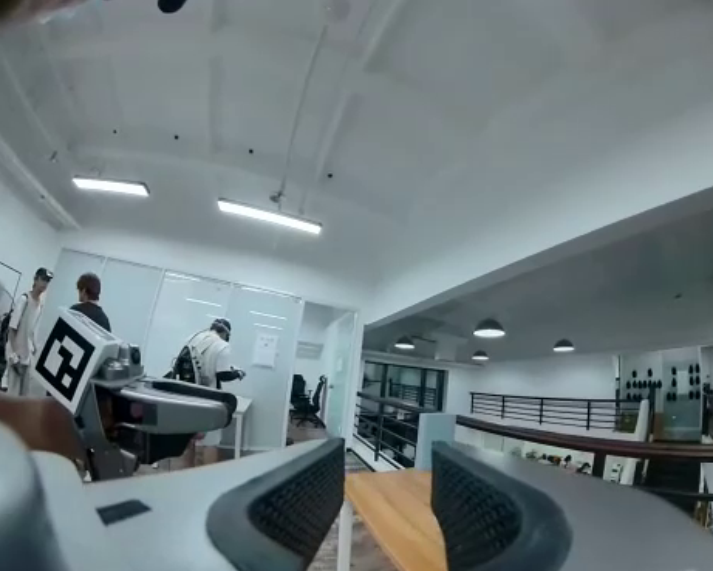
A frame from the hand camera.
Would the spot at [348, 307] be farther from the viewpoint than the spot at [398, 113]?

Yep

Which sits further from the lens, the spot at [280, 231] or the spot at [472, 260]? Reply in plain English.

Probably the spot at [280, 231].

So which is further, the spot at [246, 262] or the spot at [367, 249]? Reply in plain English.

The spot at [367, 249] is the more distant one.

